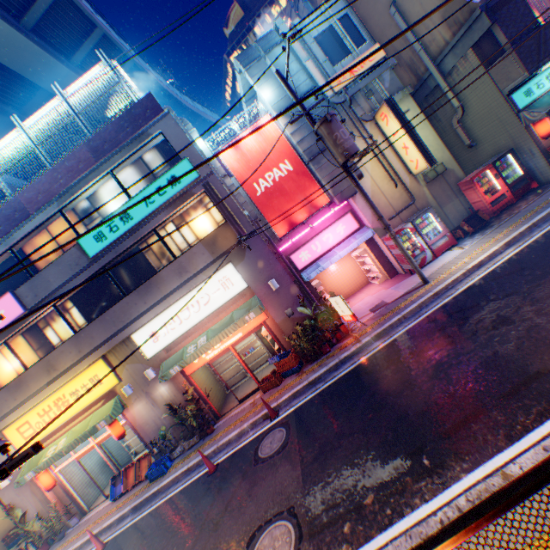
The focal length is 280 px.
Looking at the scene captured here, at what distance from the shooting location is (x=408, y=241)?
494 inches

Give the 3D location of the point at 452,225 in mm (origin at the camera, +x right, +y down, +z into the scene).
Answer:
(8576, -2388, 13289)

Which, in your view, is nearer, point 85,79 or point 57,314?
point 85,79

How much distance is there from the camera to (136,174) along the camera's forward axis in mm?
12070

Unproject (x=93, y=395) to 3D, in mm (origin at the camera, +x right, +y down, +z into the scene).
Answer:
(-7998, 5313, 12102)

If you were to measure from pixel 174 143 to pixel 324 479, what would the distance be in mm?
12392

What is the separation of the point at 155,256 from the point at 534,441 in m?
12.7

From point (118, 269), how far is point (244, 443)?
8.99 m

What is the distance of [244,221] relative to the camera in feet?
37.8

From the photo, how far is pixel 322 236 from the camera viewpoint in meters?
13.8

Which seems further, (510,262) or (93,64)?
(93,64)

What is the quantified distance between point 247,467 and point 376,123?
47.9 feet

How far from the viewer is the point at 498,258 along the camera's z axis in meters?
9.38

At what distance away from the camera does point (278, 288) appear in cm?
1167

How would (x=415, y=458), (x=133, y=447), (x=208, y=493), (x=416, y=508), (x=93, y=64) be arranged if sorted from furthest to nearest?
(x=93, y=64), (x=133, y=447), (x=208, y=493), (x=415, y=458), (x=416, y=508)

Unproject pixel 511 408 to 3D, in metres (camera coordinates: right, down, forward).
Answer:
(4.06, 2.29, 4.71)

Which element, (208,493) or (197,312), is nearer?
(208,493)

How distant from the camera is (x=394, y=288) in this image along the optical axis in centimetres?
1262

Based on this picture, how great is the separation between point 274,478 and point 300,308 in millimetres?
6033

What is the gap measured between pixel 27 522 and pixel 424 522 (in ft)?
55.0

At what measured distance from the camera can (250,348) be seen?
14.9 metres

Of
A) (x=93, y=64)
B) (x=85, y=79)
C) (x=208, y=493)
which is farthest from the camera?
(x=93, y=64)

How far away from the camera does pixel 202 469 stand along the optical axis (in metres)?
9.75
